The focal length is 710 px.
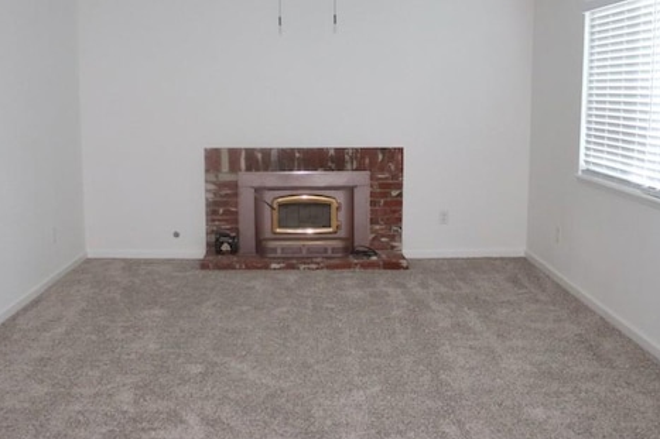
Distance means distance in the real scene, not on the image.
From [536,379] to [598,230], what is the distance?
4.57 feet

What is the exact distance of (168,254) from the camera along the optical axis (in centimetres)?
585

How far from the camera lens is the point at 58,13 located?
5091 mm

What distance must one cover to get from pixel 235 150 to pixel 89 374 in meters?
2.64

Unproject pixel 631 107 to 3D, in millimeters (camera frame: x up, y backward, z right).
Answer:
(616, -3990, 1654)

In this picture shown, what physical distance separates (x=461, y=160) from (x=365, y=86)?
0.98m

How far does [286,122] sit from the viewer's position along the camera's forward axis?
572cm

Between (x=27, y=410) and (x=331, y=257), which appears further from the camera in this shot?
(x=331, y=257)

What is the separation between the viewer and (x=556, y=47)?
515 centimetres

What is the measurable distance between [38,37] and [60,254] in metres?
1.56

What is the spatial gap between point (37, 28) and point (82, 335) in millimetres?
2137

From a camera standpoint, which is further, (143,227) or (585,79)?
(143,227)

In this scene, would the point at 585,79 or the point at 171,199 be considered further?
the point at 171,199

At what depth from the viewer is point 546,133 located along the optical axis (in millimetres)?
5390

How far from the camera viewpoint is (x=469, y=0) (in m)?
5.61

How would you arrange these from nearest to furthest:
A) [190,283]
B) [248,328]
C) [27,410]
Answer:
[27,410], [248,328], [190,283]

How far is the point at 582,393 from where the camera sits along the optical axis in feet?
10.7

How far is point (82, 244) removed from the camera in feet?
18.8

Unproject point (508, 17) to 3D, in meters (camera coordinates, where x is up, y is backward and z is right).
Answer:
(1.59, -5.65, 1.40)

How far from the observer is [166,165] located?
574 cm

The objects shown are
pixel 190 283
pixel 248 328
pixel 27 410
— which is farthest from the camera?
pixel 190 283

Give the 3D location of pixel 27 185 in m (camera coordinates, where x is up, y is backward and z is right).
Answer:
(0.22, -4.54, -1.96)

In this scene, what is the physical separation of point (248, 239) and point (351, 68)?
159 cm
